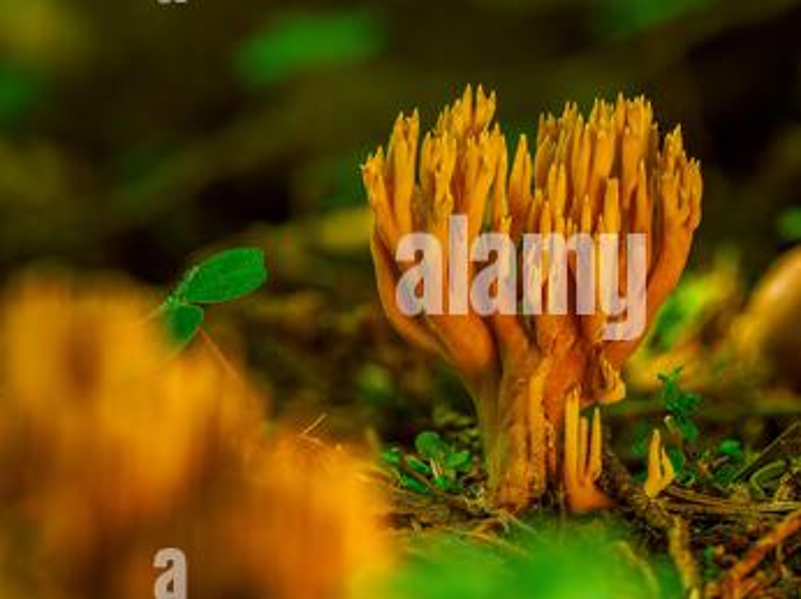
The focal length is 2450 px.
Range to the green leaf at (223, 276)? 0.488 m.
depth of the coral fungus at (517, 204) 0.447 m.
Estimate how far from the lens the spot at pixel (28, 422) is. 0.419 m.
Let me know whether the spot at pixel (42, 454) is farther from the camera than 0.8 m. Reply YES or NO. NO.
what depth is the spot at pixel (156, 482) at 0.402 m.
